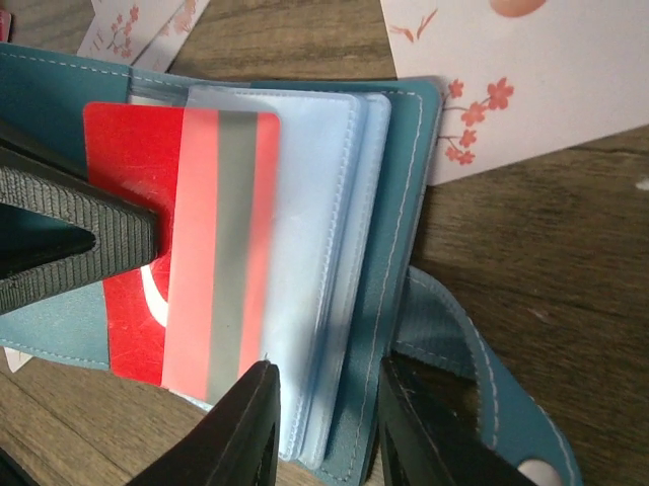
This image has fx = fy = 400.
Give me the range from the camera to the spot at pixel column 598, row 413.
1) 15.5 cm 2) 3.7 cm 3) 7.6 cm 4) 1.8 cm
3
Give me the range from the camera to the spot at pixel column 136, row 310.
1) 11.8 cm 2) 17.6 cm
1
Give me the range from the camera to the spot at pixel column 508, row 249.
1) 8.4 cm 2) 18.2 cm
1
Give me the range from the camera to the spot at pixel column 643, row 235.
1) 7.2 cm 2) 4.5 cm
1
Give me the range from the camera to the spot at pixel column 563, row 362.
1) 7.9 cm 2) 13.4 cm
1
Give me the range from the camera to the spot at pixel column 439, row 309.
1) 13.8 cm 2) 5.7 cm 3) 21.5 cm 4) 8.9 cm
4
